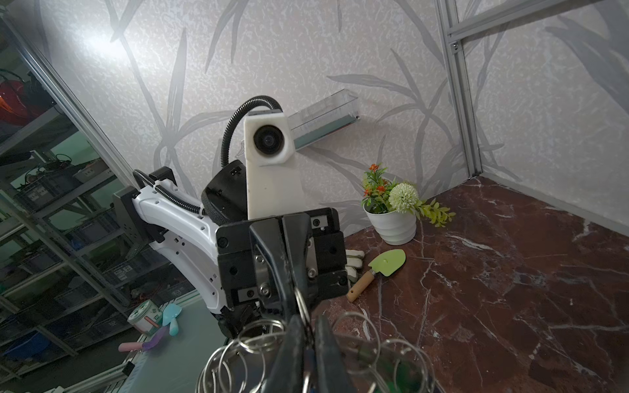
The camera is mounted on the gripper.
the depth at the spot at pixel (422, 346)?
38.9 centimeters
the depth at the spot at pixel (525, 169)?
57.2 centimeters
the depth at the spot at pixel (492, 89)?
56.6 centimeters
